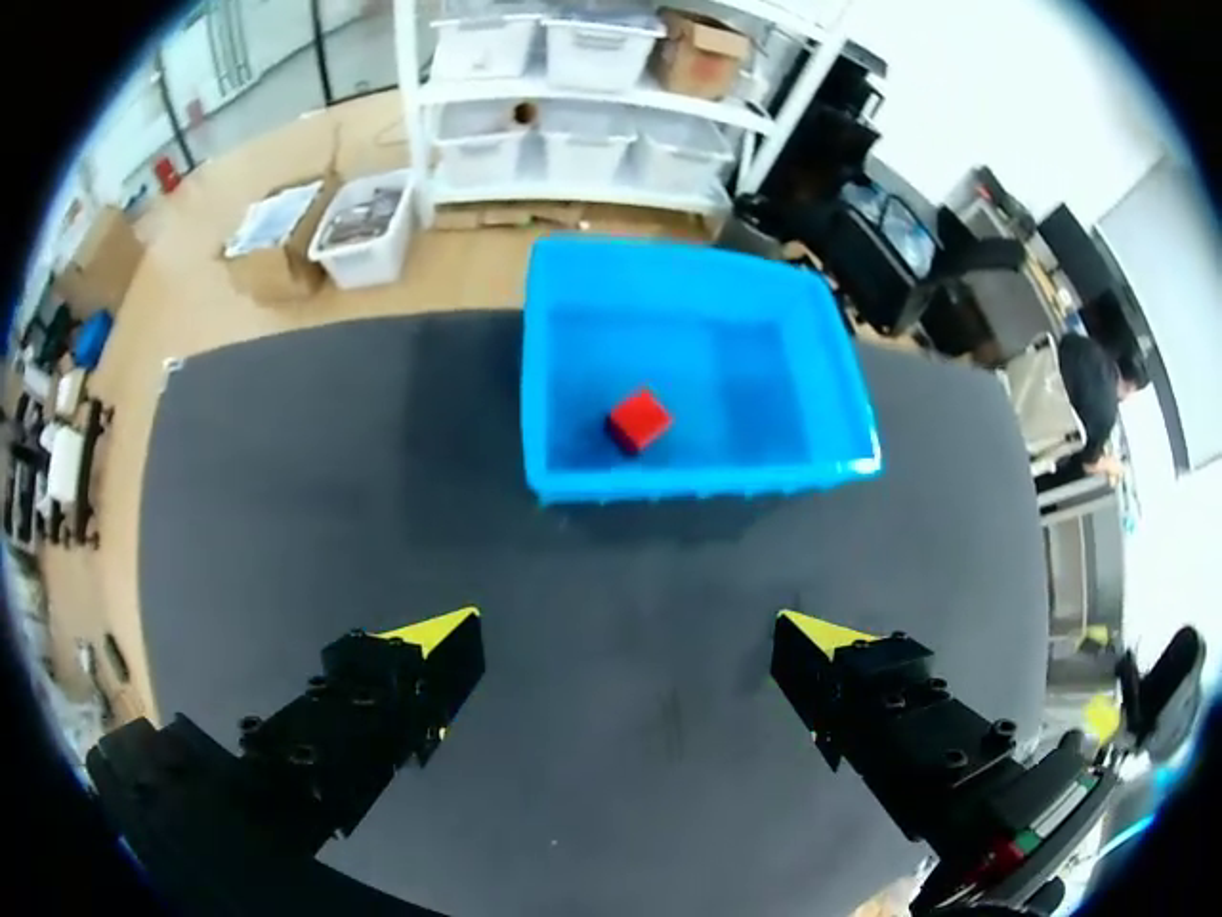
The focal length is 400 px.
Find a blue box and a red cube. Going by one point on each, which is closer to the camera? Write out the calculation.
Blue box: pixel (688, 480), depth ≈ 20.2 cm
Red cube: pixel (640, 419), depth ≈ 25.0 cm
Depths: 20.2 < 25.0
Closer to the camera: blue box
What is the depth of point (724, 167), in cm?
117.8
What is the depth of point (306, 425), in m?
0.23
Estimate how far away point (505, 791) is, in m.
0.19
